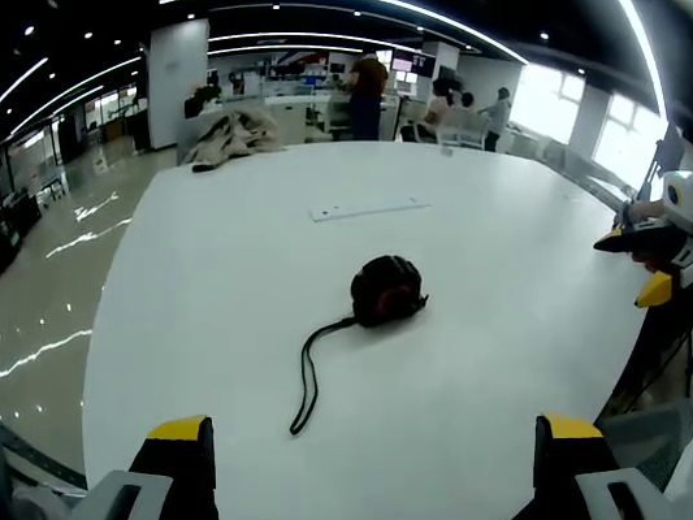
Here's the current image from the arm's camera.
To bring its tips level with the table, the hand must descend 16.3 centimeters.
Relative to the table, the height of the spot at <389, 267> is 8.4 centimeters.
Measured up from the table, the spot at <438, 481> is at 0.0 centimeters.
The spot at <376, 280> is 7.4 centimeters above the table.
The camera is 28.2 centimeters above the table.
